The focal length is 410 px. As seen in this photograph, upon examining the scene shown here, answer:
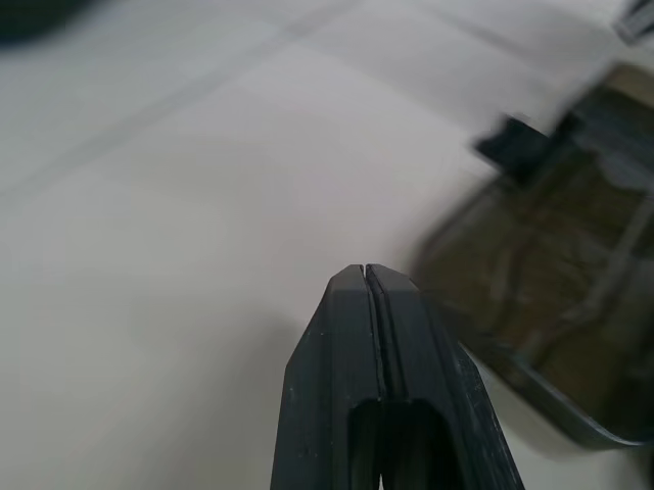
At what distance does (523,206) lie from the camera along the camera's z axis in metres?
0.159

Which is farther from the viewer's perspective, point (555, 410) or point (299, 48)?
point (299, 48)

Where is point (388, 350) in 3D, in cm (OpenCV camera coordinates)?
(1.0, 1.6, 6.3)

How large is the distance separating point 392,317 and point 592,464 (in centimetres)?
9.5

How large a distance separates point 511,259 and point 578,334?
1.26 inches

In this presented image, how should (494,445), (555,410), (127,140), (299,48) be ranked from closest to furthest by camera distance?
(494,445)
(555,410)
(127,140)
(299,48)

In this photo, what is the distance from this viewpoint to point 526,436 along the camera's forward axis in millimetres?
117

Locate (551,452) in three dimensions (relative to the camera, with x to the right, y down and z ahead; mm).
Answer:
(65, 60, 116)

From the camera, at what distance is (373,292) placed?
75mm

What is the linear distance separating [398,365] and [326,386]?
11 millimetres

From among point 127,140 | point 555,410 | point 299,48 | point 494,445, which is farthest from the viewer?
point 299,48

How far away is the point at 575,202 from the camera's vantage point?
0.163 meters

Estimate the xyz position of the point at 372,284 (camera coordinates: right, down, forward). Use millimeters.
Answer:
(9, 7, 79)

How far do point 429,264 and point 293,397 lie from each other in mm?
90

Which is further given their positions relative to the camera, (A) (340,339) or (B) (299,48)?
(B) (299,48)

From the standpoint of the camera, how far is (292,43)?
0.231 m

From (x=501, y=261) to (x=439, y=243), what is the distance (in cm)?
2.2

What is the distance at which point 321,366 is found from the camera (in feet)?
0.205

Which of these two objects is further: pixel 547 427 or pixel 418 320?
pixel 547 427

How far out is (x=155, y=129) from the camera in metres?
0.180

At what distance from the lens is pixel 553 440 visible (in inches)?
4.62

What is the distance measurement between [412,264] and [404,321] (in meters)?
0.077

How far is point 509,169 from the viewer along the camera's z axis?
0.547ft
